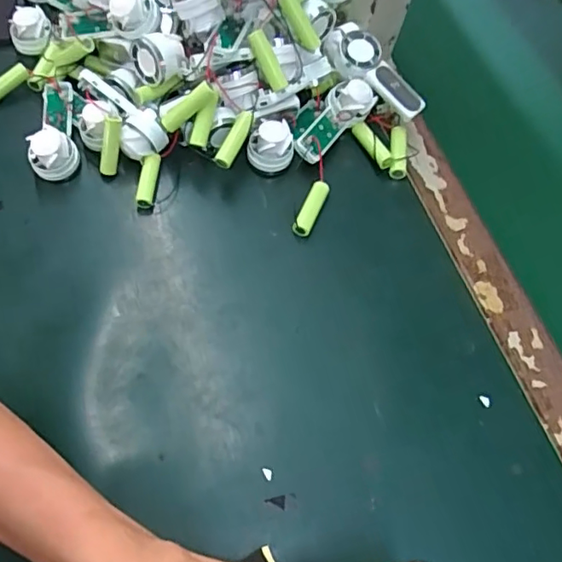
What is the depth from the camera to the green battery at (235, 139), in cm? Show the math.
Opposite edges: (251, 111), (219, 166)
Physical size parallel to the image plane ~ 5.3 cm
Apparent size = sqrt((251 - 219)**2 + (166 - 111)**2) = 64 px
Focal length ~ 560 px
Distance from the camera = focal length * physical size / apparent size = 560 * 5.3 / 64 = 46.4 cm
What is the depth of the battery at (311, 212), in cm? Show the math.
Opposite edges: (323, 181), (298, 236)
Physical size parallel to the image plane ~ 5.1 cm
Apparent size = sqrt((323 - 298)**2 + (236 - 181)**2) = 60 px
Distance from the camera = focal length * physical size / apparent size = 560 * 5.1 / 60 = 47.6 cm
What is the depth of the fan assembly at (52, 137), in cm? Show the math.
Opposite edges: (48, 83), (58, 182)
Physical size parallel to the image plane ~ 8.7 cm
Apparent size = sqrt((58 - 48)**2 + (182 - 83)**2) = 100 px
Distance from the camera = focal length * physical size / apparent size = 560 * 8.7 / 100 = 48.7 cm
